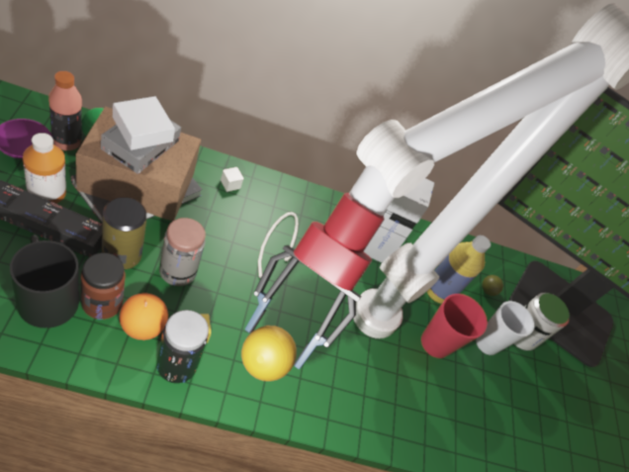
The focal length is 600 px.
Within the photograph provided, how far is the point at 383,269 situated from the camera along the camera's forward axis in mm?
994

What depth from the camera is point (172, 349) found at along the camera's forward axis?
0.844 metres

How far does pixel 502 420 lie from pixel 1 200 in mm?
945

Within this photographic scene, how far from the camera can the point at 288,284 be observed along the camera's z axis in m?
1.103

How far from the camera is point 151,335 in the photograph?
930mm

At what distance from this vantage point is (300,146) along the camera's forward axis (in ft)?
5.500

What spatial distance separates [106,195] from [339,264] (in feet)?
1.667

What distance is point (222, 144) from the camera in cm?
171.6

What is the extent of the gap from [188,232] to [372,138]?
36.7cm

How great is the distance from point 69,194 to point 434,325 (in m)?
0.695

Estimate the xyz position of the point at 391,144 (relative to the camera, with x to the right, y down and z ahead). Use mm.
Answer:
(95, -113, 737)

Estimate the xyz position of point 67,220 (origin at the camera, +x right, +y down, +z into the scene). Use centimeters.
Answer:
(-41.2, -2.6, 100.3)

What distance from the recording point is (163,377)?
3.023ft

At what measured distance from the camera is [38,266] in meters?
0.930

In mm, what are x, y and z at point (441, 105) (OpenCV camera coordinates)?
(320, -328, 1497)

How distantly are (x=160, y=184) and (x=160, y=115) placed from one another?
0.377 feet

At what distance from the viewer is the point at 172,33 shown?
1.456 metres
